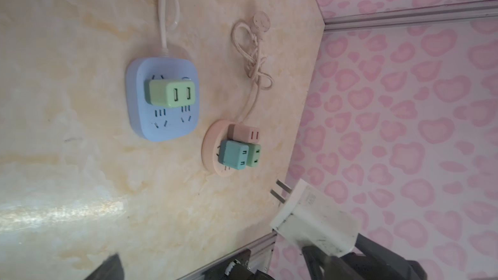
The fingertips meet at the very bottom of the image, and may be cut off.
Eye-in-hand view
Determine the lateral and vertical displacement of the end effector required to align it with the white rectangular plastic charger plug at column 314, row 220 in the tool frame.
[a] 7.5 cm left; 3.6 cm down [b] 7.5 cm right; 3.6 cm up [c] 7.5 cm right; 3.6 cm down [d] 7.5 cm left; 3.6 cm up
[c]
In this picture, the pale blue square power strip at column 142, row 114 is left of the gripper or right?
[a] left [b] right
[a]
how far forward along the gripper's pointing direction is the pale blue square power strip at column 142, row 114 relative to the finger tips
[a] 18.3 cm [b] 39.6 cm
[a]
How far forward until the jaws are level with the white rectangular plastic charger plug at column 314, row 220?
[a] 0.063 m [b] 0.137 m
[a]
